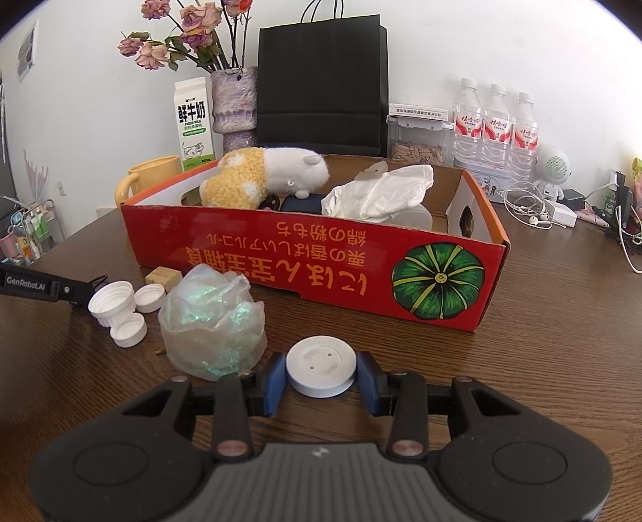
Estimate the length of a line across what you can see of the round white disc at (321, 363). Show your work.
Real size ≈ 3.2 cm
Endpoints: (321, 335), (321, 398)
Apparent size = 398 − 335 = 63 px
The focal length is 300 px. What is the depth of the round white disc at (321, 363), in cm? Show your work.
Depth = focal length × real size / apparent size = 300 × 3.2 / 63 = 15.2 cm
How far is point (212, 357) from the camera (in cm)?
14.7
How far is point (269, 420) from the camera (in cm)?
14.4
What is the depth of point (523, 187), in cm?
48.0
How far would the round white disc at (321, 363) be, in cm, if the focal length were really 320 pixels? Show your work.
Depth = focal length × real size / apparent size = 320 × 3.2 / 63 = 16.3 cm
